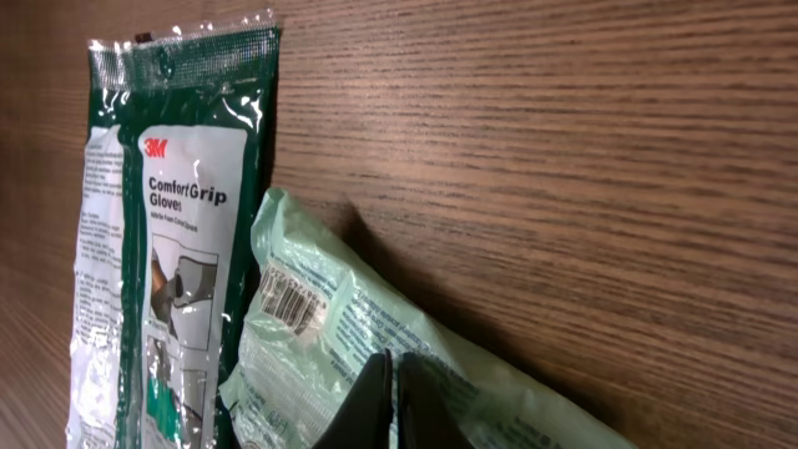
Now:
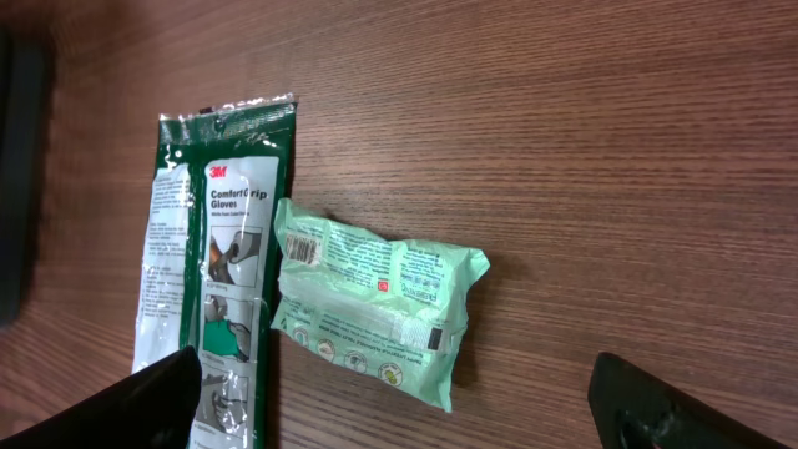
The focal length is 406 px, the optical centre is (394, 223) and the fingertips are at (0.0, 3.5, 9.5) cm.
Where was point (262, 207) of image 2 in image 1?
[219, 219]
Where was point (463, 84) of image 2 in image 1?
out of view
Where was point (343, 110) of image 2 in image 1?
[362, 48]
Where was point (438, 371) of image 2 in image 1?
out of view
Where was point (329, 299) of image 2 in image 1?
[317, 420]
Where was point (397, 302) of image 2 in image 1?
out of view
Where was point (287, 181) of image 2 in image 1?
[261, 176]
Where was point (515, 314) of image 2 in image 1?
out of view
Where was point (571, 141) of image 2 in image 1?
out of view
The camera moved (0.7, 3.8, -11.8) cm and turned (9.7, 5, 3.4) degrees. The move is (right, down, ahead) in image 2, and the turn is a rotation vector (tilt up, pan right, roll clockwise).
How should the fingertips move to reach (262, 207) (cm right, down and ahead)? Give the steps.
In image 1: (219, 219)
Lens distortion: small
Without the rotation = (219, 219) rotated by (-9.7, -5, -3.4) degrees = (174, 302)
Shift in y = 302 − 207 = 95 px
Pixels from centre = 302 − 223 = 79 px
Depth = (focal length × move down − pixels from centre × move ahead) / shift = (406 × 3.8 − 79 × (-11.8)) / 95 = (1542.8 − (-932.2)) / 95 = 2475 / 95 = 26.1 cm
Right of the camera = (x − centre x) × depth / focal length = (262 − 394) × 26.1 / 406 = -8.5 cm
Down from the camera = (y − centre y) × depth / focal length = (207 − 223) × 26.1 / 406 = -1.0 cm
From the fingertips = (right, down, depth) − fingertips = (-8.5, -1.0, 26.1) − (0.0, 3.5, 9.5) = (-8.5, -4.5, 16.6) cm
Between the fingers? no
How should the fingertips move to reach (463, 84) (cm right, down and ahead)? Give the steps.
In image 1: out of view, so can't triangulate
Depth ≈ 21.9 cm
Right of the camera = (x − centre x) × depth / focal length = (463 − 394) × 21.9 / 406 = 3.7 cm
Down from the camera = (y − centre y) × depth / focal length = (84 − 223) × 21.9 / 406 = -7.5 cm
From the fingertips = (right, down, depth) − fingertips = (3.7, -7.5, 21.9) − (0.0, 3.5, 9.5) = (3.7, -11.0, 12.4) cm
Between the fingers? no
